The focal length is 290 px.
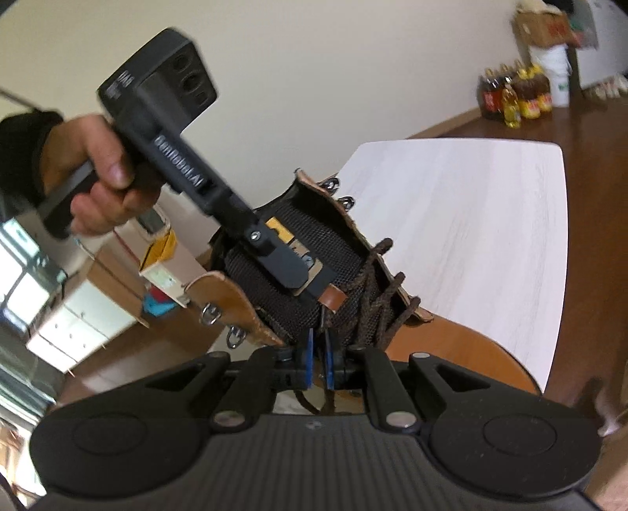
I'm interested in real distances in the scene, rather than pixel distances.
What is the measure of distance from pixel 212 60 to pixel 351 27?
29.25 inches

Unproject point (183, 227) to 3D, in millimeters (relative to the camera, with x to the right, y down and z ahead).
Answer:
(-827, -251, 1693)

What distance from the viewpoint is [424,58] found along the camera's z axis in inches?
52.53

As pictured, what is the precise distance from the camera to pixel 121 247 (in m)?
1.604

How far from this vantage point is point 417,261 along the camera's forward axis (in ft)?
1.077

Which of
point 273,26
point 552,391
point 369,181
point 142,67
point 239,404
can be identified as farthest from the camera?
point 273,26

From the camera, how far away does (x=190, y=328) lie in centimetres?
155.0

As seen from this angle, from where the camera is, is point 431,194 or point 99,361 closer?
point 431,194

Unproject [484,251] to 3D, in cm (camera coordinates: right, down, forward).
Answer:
(19.0, -1.8, 29.1)

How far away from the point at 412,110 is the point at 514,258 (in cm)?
165.7

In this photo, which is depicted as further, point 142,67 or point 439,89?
point 439,89

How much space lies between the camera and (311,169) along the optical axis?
5.500ft

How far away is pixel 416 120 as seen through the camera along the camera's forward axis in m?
1.609

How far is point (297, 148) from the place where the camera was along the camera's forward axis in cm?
157.3

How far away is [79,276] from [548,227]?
218.5cm

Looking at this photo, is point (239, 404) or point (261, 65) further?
point (261, 65)

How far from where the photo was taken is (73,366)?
1915 mm

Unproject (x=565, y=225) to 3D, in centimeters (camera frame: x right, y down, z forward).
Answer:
(29.8, -5.0, 25.0)

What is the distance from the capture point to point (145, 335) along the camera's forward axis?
171.3 centimetres

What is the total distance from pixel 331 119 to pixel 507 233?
4.778 feet

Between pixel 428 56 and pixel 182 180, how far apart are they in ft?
6.180

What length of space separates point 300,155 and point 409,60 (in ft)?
2.927

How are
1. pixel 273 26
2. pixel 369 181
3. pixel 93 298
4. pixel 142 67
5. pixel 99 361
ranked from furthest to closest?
1. pixel 99 361
2. pixel 93 298
3. pixel 273 26
4. pixel 369 181
5. pixel 142 67
